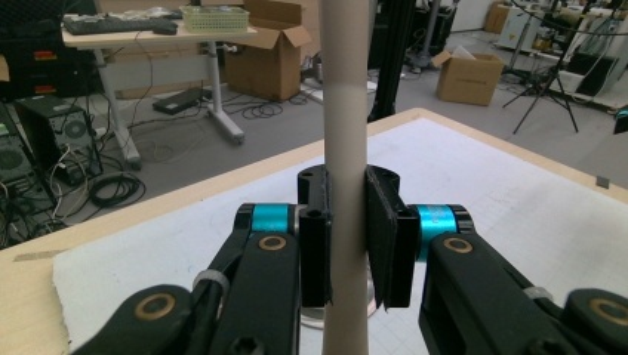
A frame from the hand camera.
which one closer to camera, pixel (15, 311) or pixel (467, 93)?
Pixel (15, 311).

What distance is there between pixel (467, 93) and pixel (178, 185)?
243 centimeters.

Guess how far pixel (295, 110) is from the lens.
241 centimeters.

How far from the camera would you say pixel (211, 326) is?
6 centimeters.

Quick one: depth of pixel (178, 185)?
157 centimeters.

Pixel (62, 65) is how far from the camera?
223 centimeters.

